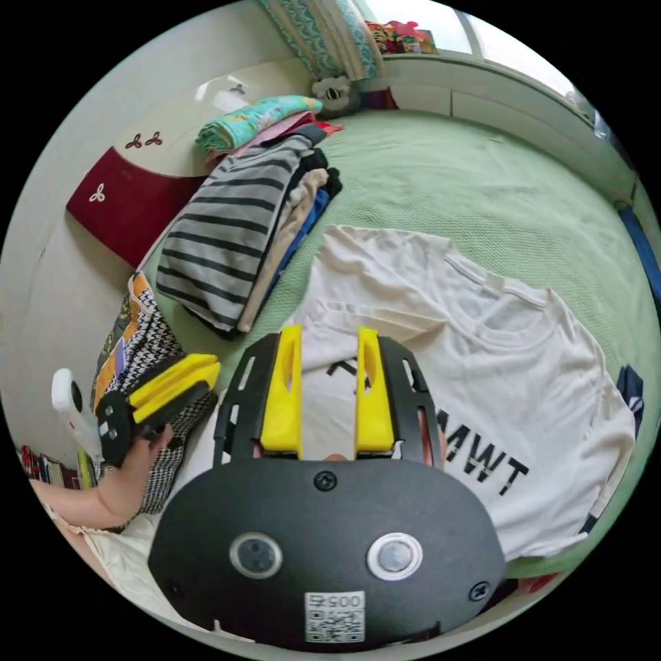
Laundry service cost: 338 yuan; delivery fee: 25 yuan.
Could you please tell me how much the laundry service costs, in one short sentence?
The laundry service costs 338 yuan.

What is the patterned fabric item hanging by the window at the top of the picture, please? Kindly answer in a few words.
A curtain

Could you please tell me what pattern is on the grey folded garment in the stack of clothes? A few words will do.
Dark stripes

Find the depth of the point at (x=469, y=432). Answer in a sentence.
Looking through the camera, the point at (x=469, y=432) is about 16.3 centimeters away.

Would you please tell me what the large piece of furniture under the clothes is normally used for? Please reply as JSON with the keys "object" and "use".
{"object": "bed", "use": "sleeping or resting"}

